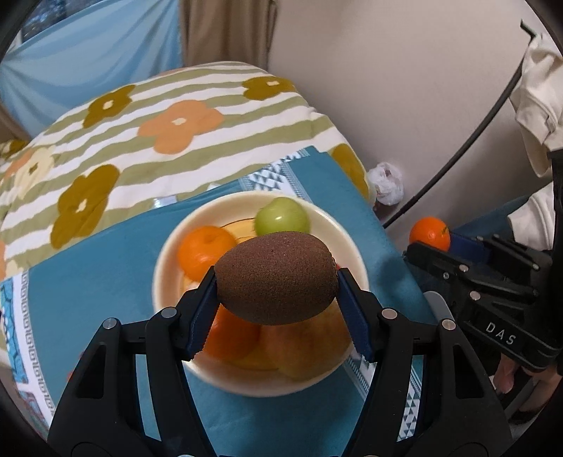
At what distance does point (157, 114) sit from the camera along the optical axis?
23.91 inches

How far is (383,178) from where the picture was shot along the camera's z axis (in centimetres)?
72.0

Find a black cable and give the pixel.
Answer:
(457, 158)

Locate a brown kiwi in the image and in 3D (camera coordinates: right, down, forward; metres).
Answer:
[275, 278], at (-0.002, 0.027, 0.093)

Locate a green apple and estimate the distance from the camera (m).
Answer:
(281,216), 0.192 m

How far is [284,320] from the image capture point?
98 millimetres

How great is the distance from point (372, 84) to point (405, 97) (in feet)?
0.485

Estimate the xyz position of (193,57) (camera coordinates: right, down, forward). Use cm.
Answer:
(-48.5, -88.5, 89.9)

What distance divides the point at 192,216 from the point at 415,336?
7.91 inches

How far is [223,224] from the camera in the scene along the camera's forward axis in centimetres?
22.4

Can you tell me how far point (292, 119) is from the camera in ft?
2.092

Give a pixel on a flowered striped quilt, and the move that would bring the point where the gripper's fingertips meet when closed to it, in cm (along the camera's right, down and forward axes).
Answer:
[176,122], offset (-33.3, -33.5, 46.3)

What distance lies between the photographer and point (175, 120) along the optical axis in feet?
1.964

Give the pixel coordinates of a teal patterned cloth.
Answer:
[88, 281]

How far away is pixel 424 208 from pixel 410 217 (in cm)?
7.7

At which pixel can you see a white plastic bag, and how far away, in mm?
[386,183], 708 mm

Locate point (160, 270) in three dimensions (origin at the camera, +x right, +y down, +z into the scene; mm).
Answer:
(-106, 48, 167)

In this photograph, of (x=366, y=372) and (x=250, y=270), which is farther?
(x=366, y=372)

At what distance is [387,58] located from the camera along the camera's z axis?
527 millimetres

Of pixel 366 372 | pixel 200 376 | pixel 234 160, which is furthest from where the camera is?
pixel 234 160

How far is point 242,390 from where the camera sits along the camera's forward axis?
125 mm

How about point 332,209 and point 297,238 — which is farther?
point 332,209

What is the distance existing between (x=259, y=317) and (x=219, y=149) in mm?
544
